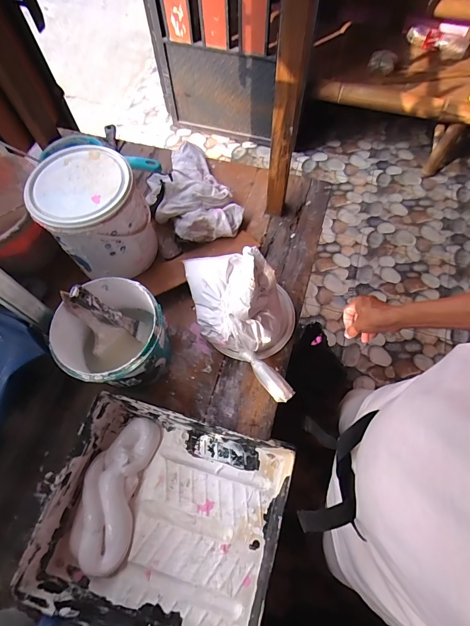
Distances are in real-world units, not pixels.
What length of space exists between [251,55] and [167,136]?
727 mm

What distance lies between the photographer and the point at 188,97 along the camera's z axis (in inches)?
73.12

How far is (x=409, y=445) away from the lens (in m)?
0.306

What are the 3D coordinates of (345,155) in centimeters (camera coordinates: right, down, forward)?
(64.6, -91.8, 196.3)

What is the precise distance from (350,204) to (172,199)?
1.287m

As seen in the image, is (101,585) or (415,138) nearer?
(101,585)

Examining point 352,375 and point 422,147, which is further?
point 422,147

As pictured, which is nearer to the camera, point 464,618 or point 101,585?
point 464,618

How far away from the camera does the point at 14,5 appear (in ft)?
3.070

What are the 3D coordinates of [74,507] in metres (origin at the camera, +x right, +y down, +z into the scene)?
(-0.263, 0.320, 0.551)

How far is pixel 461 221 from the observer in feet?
5.644

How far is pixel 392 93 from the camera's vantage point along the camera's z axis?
5.403 feet

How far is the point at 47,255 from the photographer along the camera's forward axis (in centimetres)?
69.1

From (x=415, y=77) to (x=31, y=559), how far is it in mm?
2344

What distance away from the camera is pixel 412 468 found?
29.1 centimetres

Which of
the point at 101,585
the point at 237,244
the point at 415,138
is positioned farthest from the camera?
the point at 415,138

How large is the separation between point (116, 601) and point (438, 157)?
2.150 metres

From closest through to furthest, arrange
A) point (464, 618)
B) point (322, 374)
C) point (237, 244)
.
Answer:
point (464, 618), point (237, 244), point (322, 374)

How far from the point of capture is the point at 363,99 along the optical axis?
169.4 centimetres

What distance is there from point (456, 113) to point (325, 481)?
175.9 cm

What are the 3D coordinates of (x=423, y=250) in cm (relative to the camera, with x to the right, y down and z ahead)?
(92.8, -30.8, 165.4)

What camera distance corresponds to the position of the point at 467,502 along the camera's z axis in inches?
9.04

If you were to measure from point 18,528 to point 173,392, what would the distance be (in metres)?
0.329
